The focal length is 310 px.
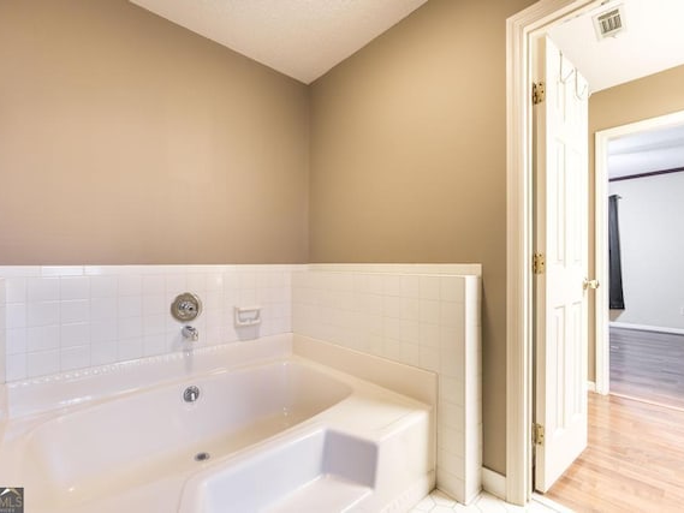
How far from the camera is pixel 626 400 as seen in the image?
2411 millimetres

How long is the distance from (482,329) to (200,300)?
1529 mm

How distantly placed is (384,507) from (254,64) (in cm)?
257

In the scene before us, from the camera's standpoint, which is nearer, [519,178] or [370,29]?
[519,178]

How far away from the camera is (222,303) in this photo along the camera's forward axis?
6.34 ft

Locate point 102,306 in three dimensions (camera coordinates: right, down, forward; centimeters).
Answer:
(-119, 25, 151)

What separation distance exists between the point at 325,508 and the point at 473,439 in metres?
0.72

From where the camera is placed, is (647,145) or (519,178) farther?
(647,145)

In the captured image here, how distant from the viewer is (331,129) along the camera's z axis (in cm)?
226

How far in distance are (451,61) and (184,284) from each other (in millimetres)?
1856

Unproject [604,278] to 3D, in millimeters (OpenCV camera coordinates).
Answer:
(2043, 169, 2528)

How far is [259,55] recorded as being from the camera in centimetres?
209

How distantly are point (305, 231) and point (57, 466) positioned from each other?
1.83 metres

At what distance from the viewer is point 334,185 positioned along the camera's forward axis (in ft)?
7.32

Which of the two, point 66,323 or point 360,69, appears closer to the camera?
point 66,323

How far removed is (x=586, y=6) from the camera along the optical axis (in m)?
1.24

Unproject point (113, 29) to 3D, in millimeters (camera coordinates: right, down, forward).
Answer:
(-1197, -1187, 1595)

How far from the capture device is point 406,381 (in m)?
1.54

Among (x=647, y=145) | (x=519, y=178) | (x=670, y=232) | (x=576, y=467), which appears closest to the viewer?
(x=519, y=178)

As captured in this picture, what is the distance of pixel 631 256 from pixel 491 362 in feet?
17.1

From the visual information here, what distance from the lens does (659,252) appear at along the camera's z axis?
4.75m

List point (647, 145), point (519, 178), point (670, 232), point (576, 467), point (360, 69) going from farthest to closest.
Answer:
point (670, 232) → point (647, 145) → point (360, 69) → point (576, 467) → point (519, 178)

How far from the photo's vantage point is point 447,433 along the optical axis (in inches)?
55.0
